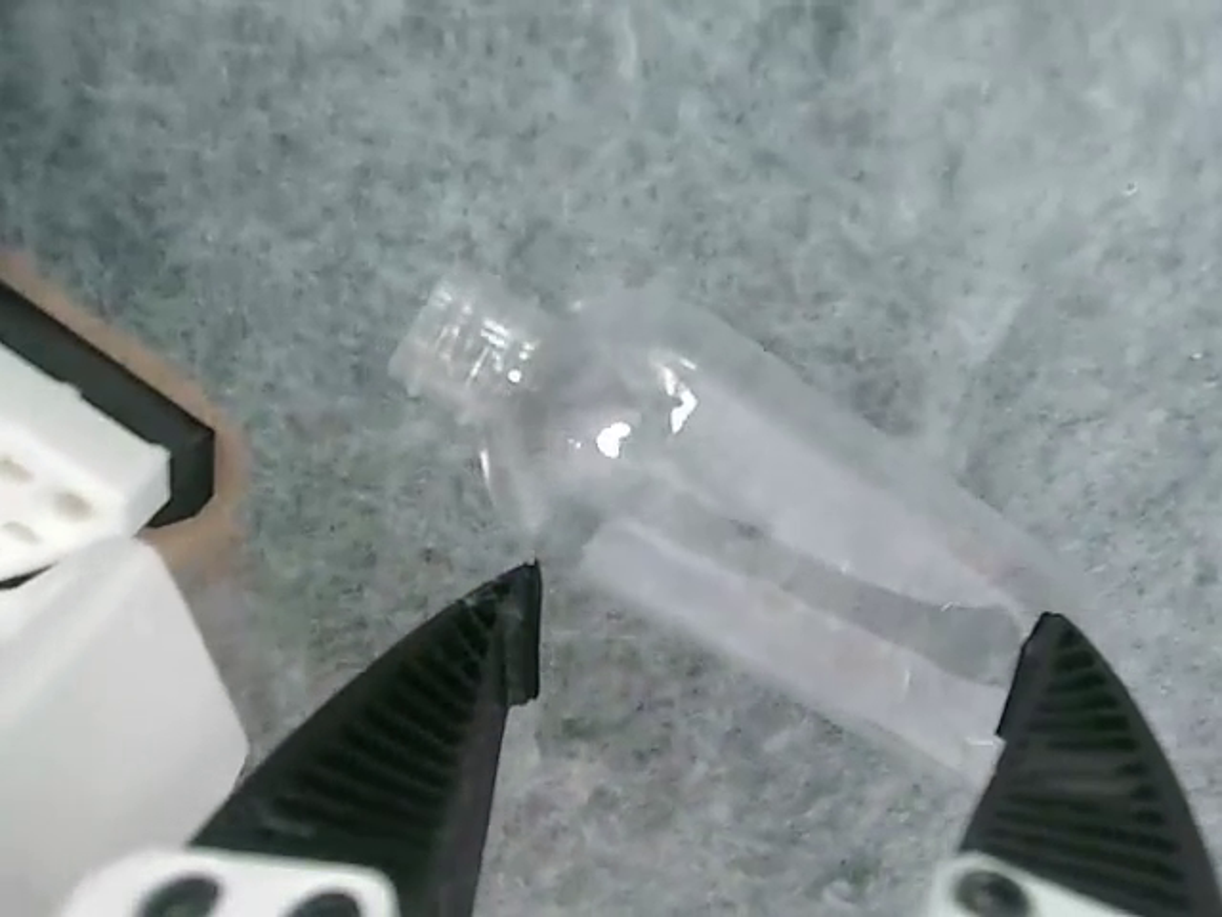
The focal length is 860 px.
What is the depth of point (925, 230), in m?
0.14
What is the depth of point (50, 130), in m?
0.13
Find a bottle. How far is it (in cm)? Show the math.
Location: (659, 457)
Endpoints: (661, 618), (794, 373)
Apparent span = √((794 - 661)² + (618 - 373)²) = 279 px
Actual span ≈ 5.4 cm
Depth = focal length · actual span / apparent span = 860 · 5.4 / 279 = 16.6 cm
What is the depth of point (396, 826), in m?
0.09
